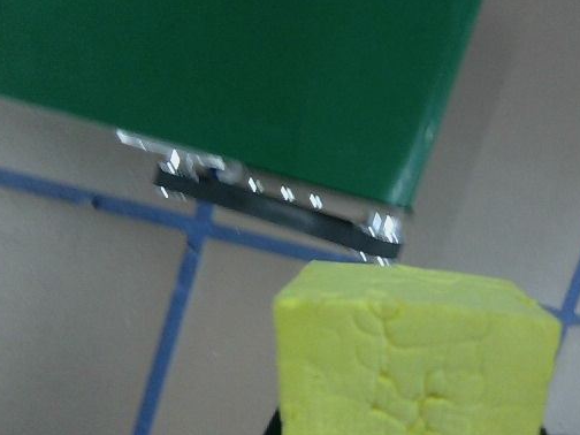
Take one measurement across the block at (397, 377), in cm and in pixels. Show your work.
Physical size ~ 5.7 cm
Opposite edges: (280, 377), (550, 377)
Apparent size = 550 - 280 = 270 px
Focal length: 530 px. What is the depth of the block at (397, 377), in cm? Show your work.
Depth = focal length * physical size / apparent size = 530 * 5.7 / 270 = 11.2 cm
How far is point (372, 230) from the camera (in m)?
0.26
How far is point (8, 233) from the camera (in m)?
0.29
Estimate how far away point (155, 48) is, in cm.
22.7
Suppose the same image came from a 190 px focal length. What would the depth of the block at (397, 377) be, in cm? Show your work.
Depth = focal length * physical size / apparent size = 190 * 5.7 / 270 = 4.0 cm
